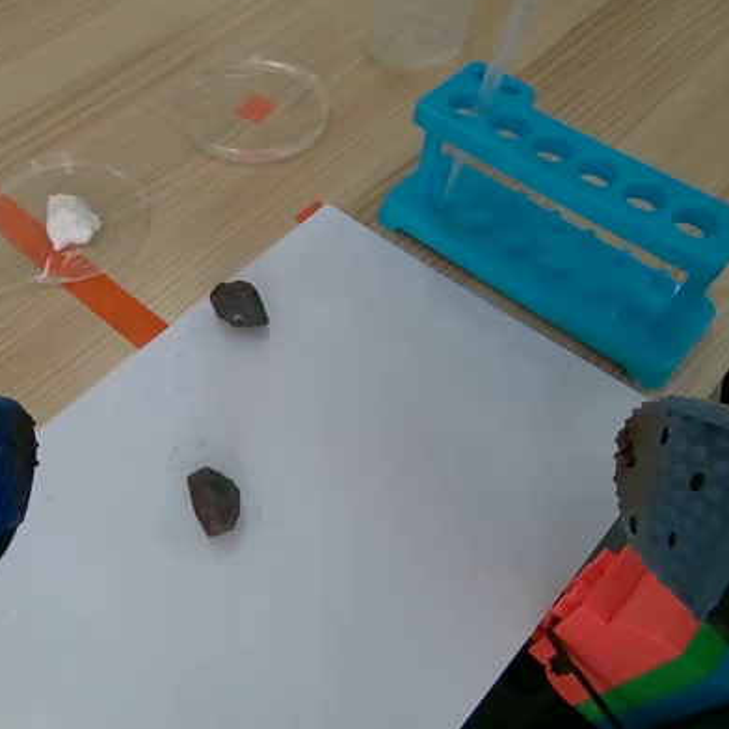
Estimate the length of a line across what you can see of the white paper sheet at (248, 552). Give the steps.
Physical span ≈ 20.9 cm
Endpoints: (61, 414), (468, 715)
Span in the image = √((468 − 61)² + (715 − 414)²) = 506 px
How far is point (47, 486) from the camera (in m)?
0.312
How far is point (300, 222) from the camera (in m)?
0.393
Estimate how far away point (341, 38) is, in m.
0.482
